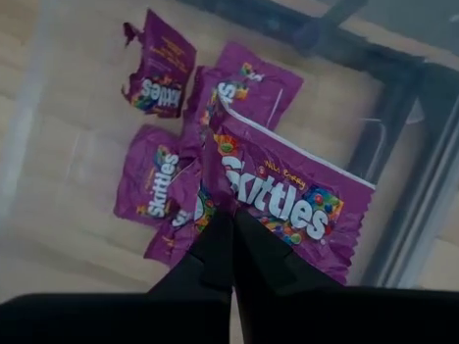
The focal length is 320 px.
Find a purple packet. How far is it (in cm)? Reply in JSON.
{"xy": [155, 94], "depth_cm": 22.0}
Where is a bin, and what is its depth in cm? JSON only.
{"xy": [390, 51], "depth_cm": 25.4}
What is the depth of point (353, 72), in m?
0.274
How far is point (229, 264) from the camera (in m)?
0.069
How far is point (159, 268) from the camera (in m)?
0.297
